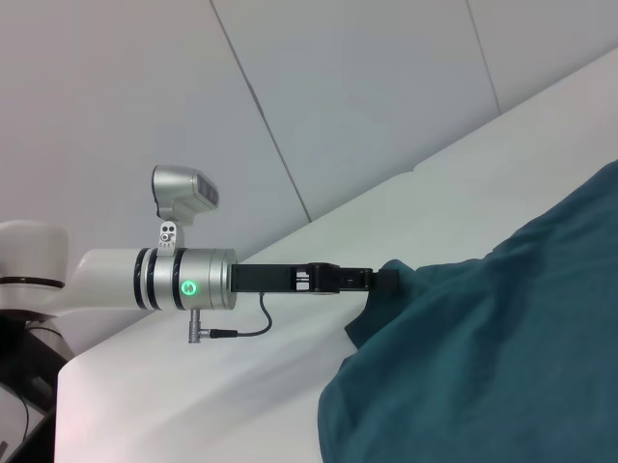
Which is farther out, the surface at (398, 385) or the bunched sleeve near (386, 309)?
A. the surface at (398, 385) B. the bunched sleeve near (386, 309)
B. the bunched sleeve near (386, 309)
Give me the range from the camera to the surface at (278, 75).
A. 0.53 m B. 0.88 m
B. 0.88 m
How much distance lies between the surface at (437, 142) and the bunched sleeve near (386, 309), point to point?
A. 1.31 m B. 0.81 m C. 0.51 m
C. 0.51 m
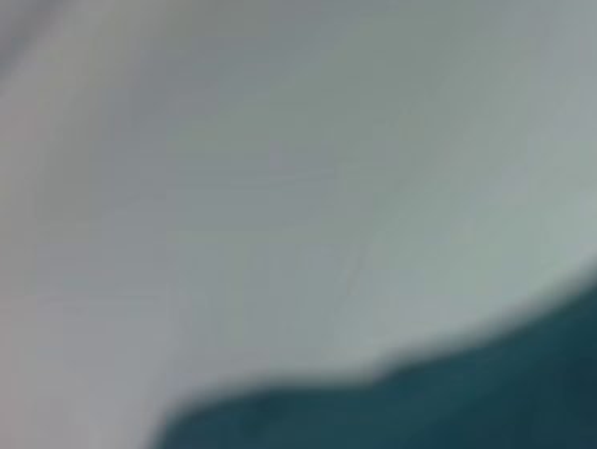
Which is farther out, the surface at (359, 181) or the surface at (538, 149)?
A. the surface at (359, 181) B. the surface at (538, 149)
A. the surface at (359, 181)
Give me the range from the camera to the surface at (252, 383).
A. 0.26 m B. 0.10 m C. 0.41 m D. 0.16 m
C. 0.41 m
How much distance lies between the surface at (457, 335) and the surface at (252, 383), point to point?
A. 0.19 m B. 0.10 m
B. 0.10 m
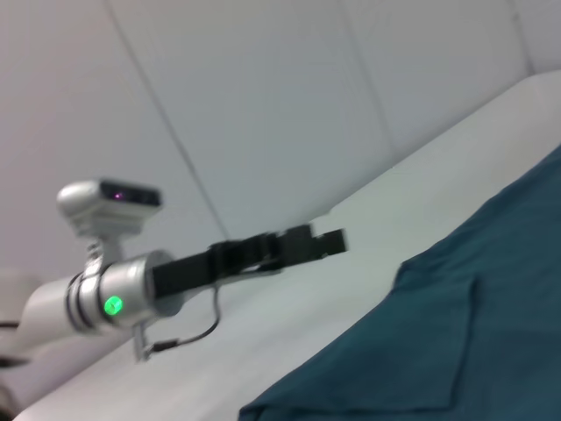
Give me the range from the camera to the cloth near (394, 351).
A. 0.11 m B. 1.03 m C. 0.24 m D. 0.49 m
D. 0.49 m
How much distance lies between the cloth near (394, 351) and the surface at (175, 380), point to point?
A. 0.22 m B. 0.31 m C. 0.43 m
B. 0.31 m
